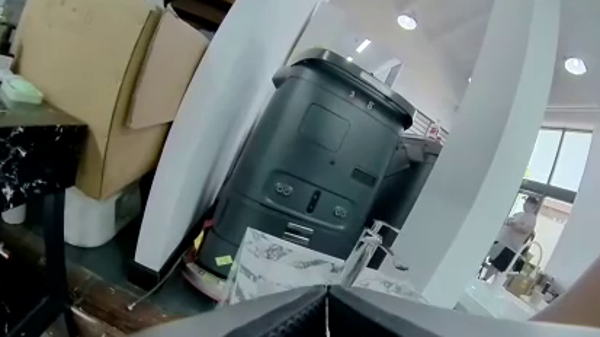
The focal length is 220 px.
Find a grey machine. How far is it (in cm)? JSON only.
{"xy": [313, 166], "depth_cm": 74.8}
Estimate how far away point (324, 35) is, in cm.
164.4
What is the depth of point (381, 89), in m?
0.704
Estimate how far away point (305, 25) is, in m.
1.603
